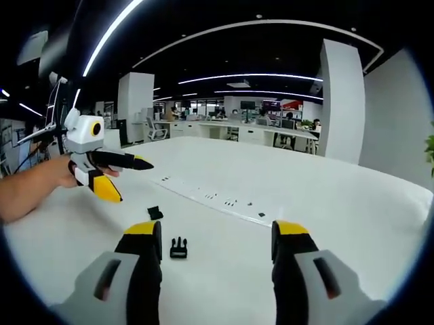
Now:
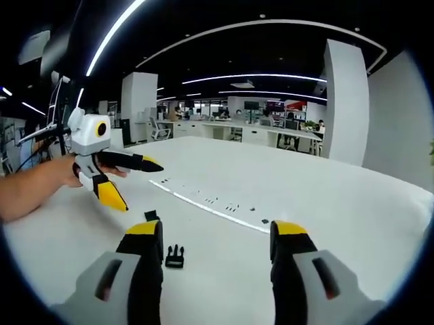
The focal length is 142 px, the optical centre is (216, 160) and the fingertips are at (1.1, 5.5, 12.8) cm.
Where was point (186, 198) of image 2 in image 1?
[187, 195]
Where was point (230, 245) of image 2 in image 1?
[230, 237]
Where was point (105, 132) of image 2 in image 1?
[99, 132]
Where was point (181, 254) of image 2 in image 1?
[184, 245]
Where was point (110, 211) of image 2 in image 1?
[108, 209]
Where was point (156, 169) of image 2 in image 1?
[146, 167]
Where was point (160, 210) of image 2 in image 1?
[161, 206]
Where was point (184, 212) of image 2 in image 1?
[185, 208]
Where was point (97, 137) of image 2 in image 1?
[92, 136]
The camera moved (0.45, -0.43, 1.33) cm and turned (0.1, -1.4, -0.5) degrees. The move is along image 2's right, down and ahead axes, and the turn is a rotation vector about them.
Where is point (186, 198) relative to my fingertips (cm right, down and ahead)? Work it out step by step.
Same point in image 1: (187, 195)
Lens distortion: small
Without the rotation = (187, 195) rotated by (-0.1, 1.4, 0.5) degrees = (190, 195)
Shift in x = 190 - 186 = 4 px, too small to triangulate
Depth ≈ 27.1 cm
Right of the camera ≈ -6.0 cm
Down from the camera ≈ 7.5 cm
From the fingertips = (right, down, depth) - fingertips = (-6.0, 7.5, 27.1) - (1.1, 5.5, 12.8) = (-7.1, 2.0, 14.3) cm
Would the fingertips close on that exact spot? no
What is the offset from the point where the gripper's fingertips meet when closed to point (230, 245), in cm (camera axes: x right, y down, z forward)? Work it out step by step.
Same point in image 1: (230, 237)
Lens distortion: too large to triangulate
Depth ≈ 16.3 cm
Right of the camera ≈ 1.8 cm
Down from the camera ≈ 11.2 cm
From the fingertips = (right, down, depth) - fingertips = (1.8, 11.2, 16.3) - (1.1, 5.5, 12.8) = (0.7, 5.7, 3.5) cm
Would the fingertips close on that exact spot? no
